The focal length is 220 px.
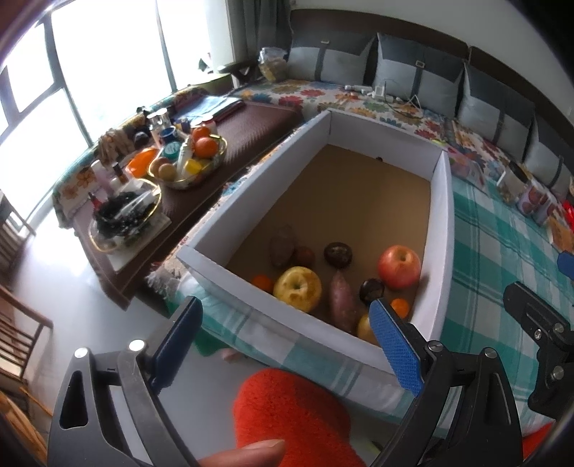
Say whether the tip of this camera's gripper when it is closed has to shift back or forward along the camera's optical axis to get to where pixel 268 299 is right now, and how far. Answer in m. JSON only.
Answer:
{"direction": "forward", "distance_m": 0.080}

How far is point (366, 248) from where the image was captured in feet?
1.146

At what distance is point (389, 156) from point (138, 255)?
65.3cm

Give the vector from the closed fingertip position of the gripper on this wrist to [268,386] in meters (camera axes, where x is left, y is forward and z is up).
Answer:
(0.019, 0.092, -0.143)

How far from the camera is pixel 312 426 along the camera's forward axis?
0.574 feet

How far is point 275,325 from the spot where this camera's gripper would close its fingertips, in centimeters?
13.8

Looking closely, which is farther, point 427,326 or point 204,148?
point 204,148

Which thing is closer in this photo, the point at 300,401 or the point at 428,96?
the point at 300,401

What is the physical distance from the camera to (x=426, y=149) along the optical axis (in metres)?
0.398

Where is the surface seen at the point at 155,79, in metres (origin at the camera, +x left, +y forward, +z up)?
(1.169, 1.363, 1.426)

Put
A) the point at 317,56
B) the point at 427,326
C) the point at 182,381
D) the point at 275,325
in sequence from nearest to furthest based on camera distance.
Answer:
1. the point at 427,326
2. the point at 275,325
3. the point at 182,381
4. the point at 317,56

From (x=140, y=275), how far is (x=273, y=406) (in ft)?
1.436

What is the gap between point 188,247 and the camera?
0.251 metres

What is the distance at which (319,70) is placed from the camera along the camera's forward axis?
1136 mm

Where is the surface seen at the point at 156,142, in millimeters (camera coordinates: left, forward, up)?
(467, 658, 347)

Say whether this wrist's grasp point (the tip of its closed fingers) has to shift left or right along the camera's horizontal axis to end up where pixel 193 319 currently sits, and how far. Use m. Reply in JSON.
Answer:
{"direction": "left", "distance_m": 0.043}

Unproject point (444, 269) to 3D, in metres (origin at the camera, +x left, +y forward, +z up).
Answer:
(-0.193, 0.215, -0.039)

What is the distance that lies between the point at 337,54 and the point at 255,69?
0.553 metres

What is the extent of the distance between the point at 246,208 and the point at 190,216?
0.939 ft

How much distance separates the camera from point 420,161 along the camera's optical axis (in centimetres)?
42.5

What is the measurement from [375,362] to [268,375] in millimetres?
141

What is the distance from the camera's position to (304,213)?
39.6 cm

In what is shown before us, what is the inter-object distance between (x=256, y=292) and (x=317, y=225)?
20.1cm

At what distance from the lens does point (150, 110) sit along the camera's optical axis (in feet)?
2.744

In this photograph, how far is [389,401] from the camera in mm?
211

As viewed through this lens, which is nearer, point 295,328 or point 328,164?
point 295,328

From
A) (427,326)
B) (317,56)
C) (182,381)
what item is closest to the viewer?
(427,326)
